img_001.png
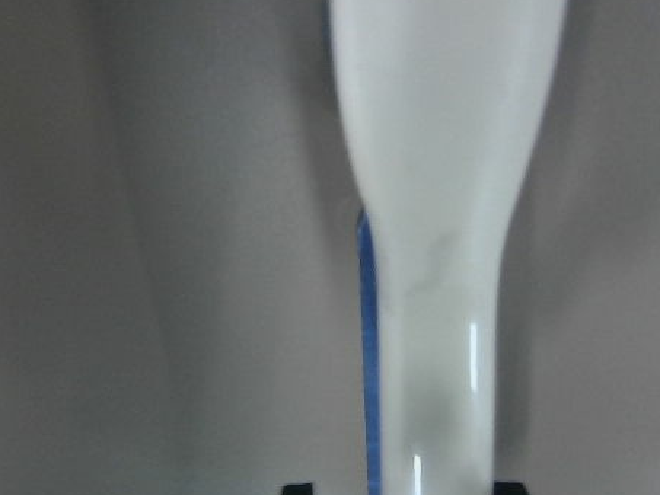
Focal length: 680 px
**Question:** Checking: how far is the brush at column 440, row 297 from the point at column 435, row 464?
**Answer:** roughly 0.045 m

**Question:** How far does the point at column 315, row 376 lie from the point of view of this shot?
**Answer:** roughly 0.209 m

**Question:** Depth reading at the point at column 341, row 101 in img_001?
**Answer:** roughly 0.160 m

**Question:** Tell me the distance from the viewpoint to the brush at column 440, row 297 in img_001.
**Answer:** roughly 0.167 m

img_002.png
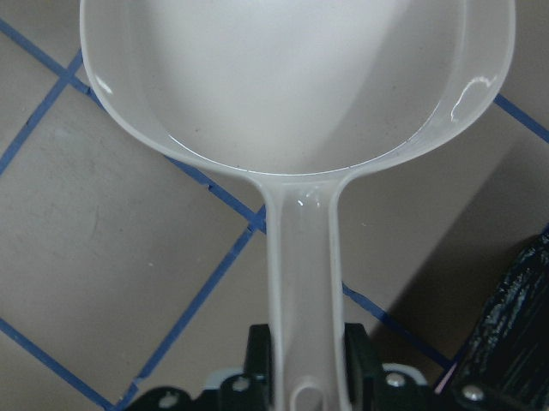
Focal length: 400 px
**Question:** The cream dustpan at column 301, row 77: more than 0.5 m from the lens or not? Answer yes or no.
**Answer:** no

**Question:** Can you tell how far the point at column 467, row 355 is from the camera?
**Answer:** roughly 0.363 m

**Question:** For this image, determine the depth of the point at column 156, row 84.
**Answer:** roughly 0.230 m

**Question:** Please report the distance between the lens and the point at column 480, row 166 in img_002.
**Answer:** roughly 0.359 m

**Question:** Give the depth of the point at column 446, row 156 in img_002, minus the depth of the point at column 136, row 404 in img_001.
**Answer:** 0.150 m

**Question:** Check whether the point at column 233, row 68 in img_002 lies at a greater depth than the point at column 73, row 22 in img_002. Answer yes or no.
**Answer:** no

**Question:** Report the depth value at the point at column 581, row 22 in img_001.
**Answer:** roughly 0.161 m

